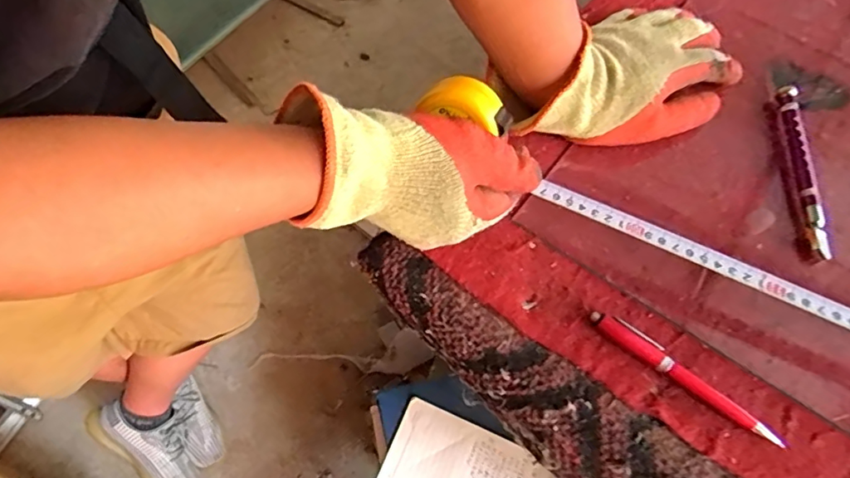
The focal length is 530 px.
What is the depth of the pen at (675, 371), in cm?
36.6
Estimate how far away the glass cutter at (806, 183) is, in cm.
43.6
